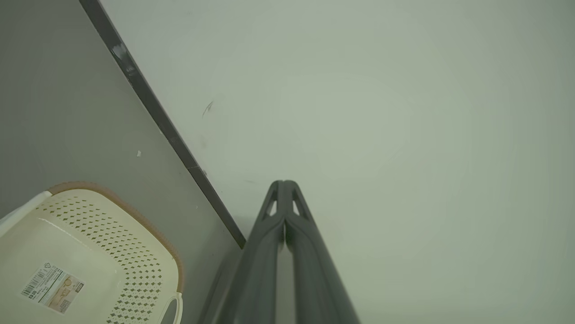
From where the picture was taken, point (79, 56) is about 0.416 m away.
Point (272, 113) is at a depth of 0.545 m.
Point (364, 172) is at a depth of 0.601 m.
distance from point (200, 230) to point (82, 53) is roughly 0.527 m
